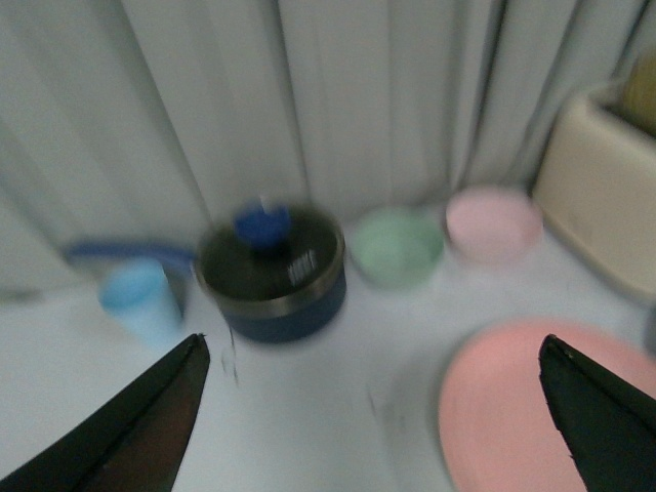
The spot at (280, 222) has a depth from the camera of 42.6 cm.
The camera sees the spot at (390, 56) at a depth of 41.4 cm.
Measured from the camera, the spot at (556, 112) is 49.7 cm away.
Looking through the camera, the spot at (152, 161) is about 43.7 cm away.
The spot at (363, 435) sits 39.4 cm from the camera.
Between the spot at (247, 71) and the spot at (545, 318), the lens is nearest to the spot at (247, 71).
